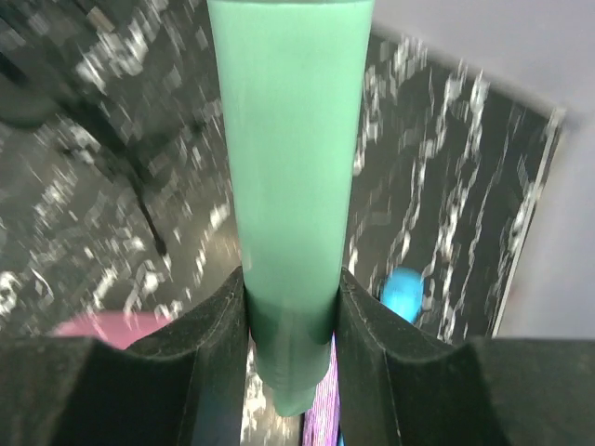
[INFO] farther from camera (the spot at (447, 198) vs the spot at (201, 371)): The spot at (447, 198)
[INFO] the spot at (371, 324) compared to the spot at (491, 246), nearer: The spot at (371, 324)
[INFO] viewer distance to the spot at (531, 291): 475 mm
